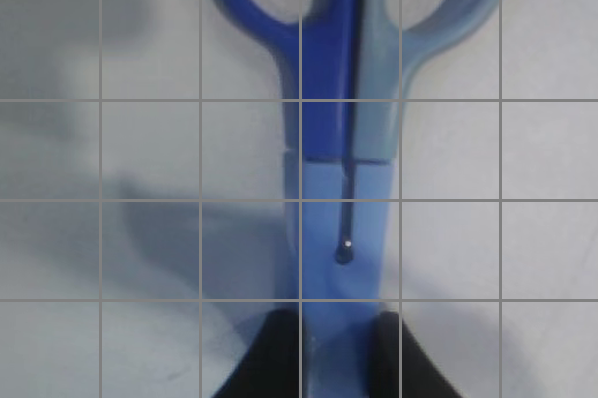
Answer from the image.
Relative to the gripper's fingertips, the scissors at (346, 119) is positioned 0 centimetres right, 5 centimetres up and 0 centimetres back.
